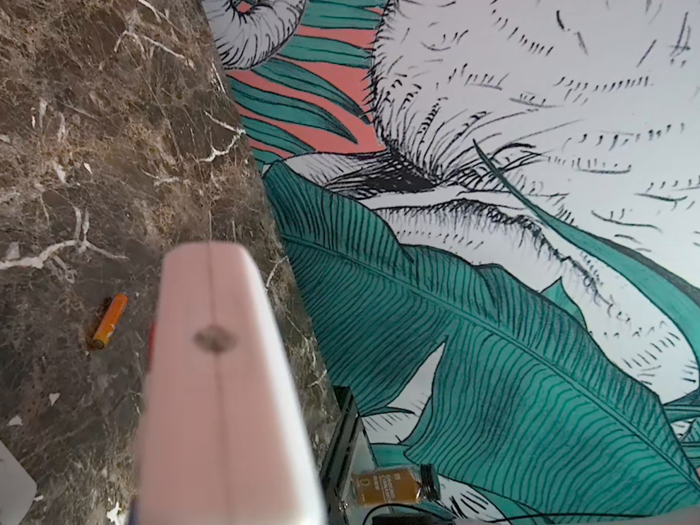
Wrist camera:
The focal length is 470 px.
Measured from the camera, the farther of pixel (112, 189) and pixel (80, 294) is pixel (112, 189).
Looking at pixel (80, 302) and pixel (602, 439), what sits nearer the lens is pixel (80, 302).
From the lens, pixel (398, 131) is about 70.8 cm away.
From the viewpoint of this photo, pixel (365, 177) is 72.6 cm away.
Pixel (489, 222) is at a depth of 71.7 cm.
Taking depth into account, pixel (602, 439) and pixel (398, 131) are 48.0 cm apart.
